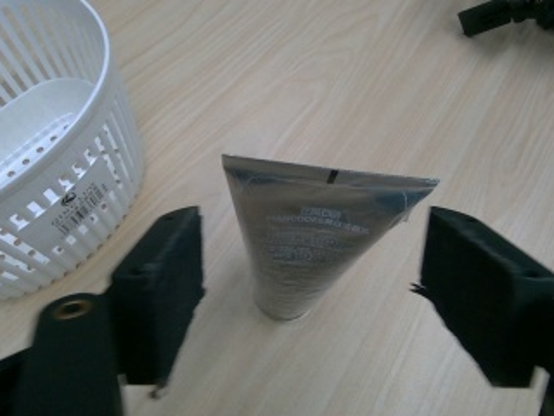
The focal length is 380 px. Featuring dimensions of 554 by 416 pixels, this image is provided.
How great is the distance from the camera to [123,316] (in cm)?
7.0

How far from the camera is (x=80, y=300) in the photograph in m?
0.07

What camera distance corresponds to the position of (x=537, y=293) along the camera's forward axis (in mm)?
67

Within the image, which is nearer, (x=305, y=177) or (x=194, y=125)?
(x=305, y=177)

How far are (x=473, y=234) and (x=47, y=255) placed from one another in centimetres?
19.4

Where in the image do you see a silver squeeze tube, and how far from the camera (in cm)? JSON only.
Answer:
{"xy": [312, 234], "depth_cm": 12.4}

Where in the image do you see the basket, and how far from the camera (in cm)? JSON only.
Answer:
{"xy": [9, 156], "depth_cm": 25.3}

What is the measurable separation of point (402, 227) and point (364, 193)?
168mm

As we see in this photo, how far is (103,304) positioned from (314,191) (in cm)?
6.2

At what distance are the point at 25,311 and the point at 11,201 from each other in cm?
10.2

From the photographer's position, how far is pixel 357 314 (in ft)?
0.76

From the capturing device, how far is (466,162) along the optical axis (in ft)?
0.95

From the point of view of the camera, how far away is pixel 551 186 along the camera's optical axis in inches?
11.31

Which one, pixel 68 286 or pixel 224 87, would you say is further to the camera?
pixel 224 87

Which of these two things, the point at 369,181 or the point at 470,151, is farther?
the point at 470,151

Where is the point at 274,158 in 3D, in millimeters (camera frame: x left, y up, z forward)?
(2, 36, 277)

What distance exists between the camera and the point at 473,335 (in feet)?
0.27

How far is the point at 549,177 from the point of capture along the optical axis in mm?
291

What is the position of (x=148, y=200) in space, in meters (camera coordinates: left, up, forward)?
(0.087, 0.005, 0.254)
